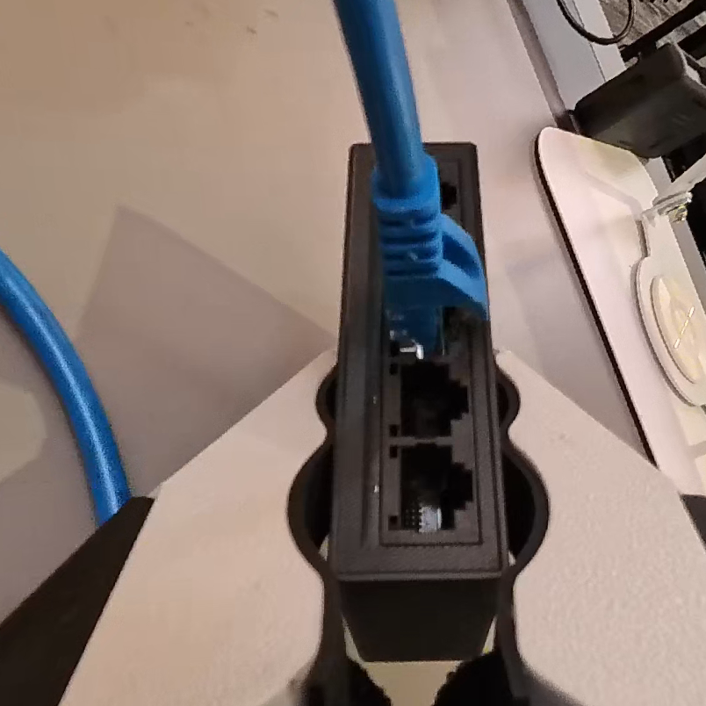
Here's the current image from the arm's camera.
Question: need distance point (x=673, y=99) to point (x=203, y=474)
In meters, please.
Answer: Best guess: 0.369 m.

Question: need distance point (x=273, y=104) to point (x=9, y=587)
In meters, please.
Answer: Best guess: 0.145 m.

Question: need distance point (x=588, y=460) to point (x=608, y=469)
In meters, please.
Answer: Best guess: 0.003 m.

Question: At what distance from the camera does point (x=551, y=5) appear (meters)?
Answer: Point (x=551, y=5) sits about 0.431 m away.

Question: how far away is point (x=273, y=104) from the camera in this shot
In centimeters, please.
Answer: I'd estimate 20.9 cm.

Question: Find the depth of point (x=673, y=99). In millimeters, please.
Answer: 376 mm.

